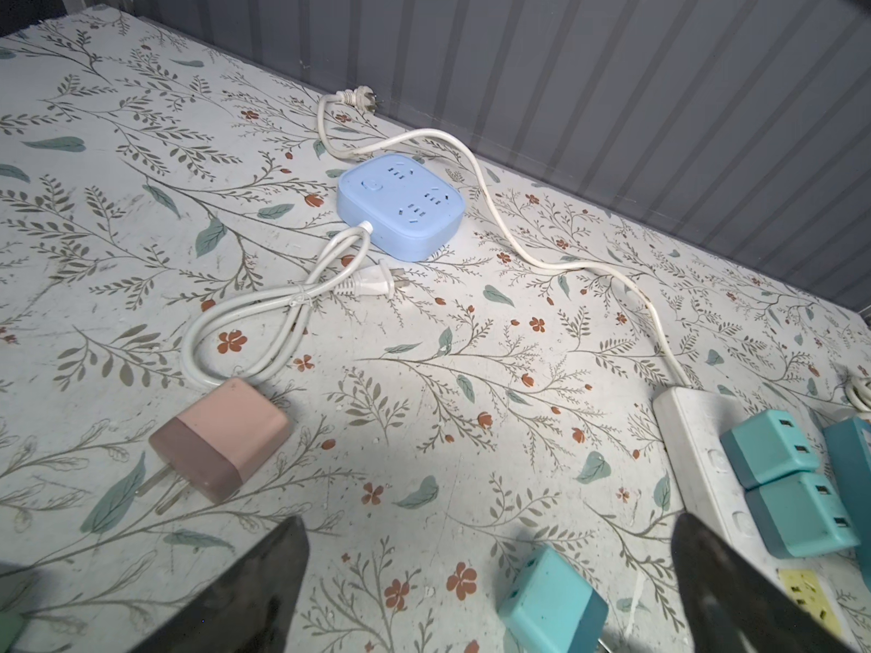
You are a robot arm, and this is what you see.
Prompt: Does the white power strip at 697,416 lie to the left of the gripper?
Response: no

Prompt: Seen in this image, does the teal charger cube at 766,445 lie right or left of the gripper?
Response: right

Prompt: what's the camera-frame offset from the white power strip at 697,416 to the teal plug at 798,511 (left/right, up/down, forward/back)? Answer in cm.
Response: right: 3 centimeters, down: 4 centimeters and back: 7 centimeters

